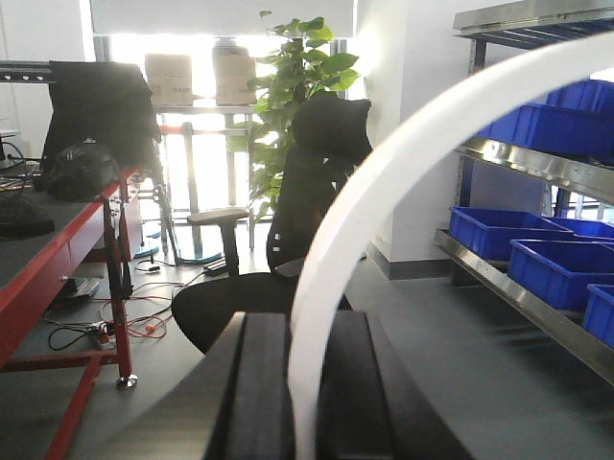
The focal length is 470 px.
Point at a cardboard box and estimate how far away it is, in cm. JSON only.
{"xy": [169, 71], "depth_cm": 262.8}
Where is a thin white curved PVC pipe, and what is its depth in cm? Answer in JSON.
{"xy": [439, 126], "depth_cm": 8.2}
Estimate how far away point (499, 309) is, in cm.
236.1
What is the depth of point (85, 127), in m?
1.826
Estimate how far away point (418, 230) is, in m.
2.549
